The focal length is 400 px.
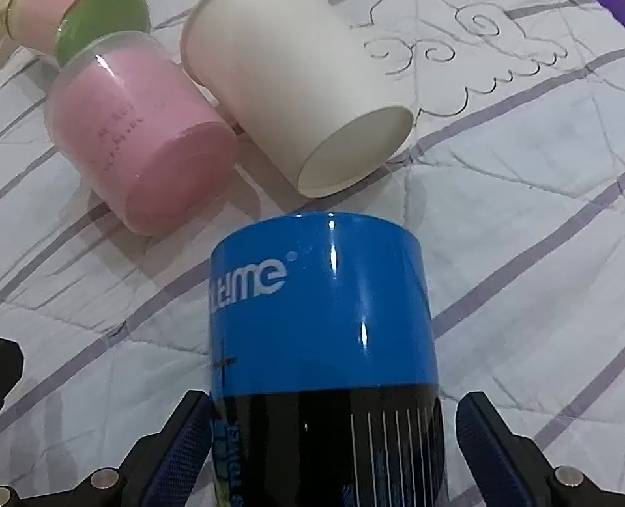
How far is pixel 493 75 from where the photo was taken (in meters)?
0.188

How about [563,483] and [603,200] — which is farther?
[603,200]

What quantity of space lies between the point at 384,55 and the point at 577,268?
146mm

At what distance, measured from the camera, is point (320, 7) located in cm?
13.7

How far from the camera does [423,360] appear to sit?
0.093 meters

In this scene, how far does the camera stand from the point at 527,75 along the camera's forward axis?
0.187 m

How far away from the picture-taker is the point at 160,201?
0.141m

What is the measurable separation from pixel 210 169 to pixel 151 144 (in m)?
0.032

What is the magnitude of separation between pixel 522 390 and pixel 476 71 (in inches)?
6.49

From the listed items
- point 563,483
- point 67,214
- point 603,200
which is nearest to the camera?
point 563,483

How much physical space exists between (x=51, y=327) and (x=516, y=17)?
0.324 metres

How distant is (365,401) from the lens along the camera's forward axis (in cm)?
8.1

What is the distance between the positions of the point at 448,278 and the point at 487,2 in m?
0.209

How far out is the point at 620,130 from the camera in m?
0.170

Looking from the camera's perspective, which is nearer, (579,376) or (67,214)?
(579,376)

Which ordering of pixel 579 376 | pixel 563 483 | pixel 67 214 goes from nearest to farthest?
1. pixel 563 483
2. pixel 579 376
3. pixel 67 214

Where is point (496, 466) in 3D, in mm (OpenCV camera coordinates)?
(43, 50, 77)

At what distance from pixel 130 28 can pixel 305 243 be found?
20.6 cm

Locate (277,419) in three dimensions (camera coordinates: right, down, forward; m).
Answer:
(-0.008, 0.036, 0.080)

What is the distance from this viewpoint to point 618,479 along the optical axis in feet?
0.352

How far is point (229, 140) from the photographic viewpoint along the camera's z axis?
0.147 metres

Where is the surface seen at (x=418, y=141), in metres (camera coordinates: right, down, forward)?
(0.047, -0.052, 0.173)
